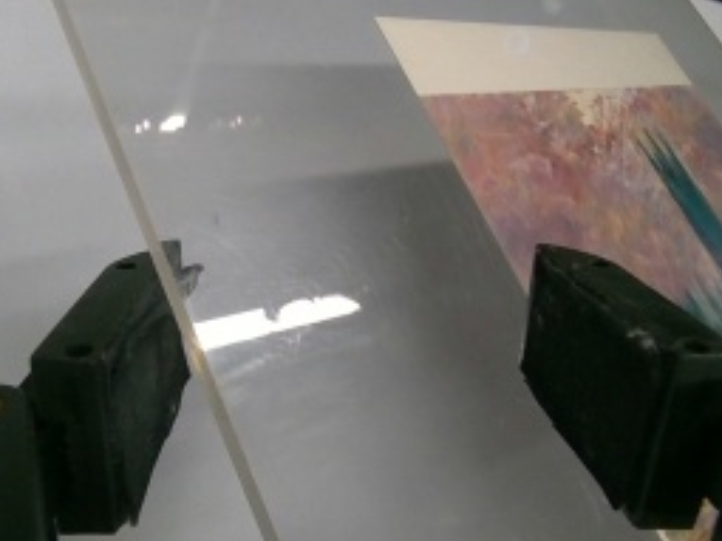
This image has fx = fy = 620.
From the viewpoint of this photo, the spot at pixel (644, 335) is 3 inches away.
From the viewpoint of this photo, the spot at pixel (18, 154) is 5 inches away.
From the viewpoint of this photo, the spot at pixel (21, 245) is 5 inches away.
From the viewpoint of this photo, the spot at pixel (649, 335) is 3 inches away.
